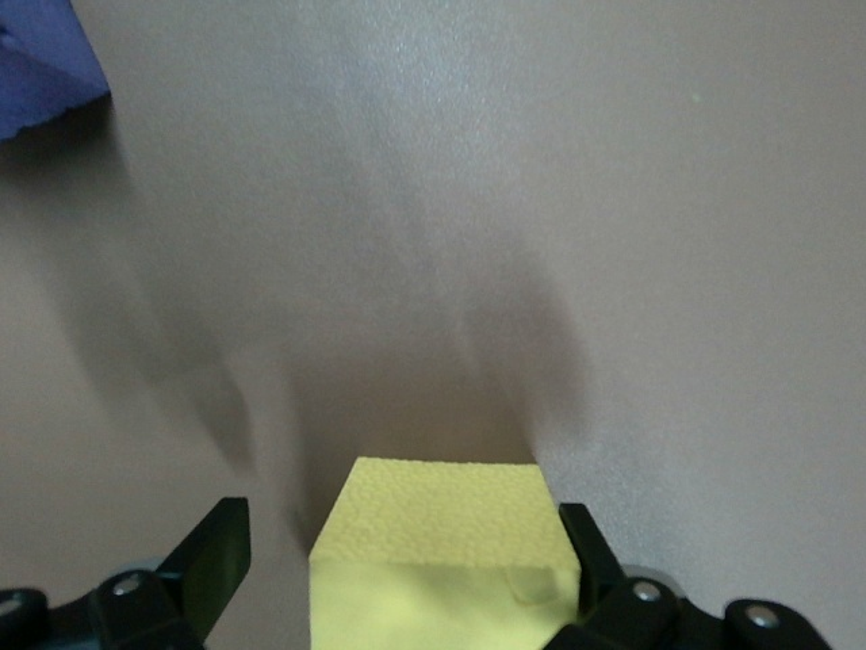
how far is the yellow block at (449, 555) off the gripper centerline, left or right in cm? right 1.3 cm
